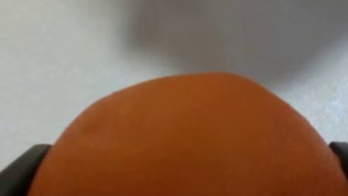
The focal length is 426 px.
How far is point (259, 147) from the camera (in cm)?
8.8
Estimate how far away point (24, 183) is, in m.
0.099
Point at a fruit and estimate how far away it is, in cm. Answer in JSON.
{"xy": [191, 158], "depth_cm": 8.5}
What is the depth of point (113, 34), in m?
0.164
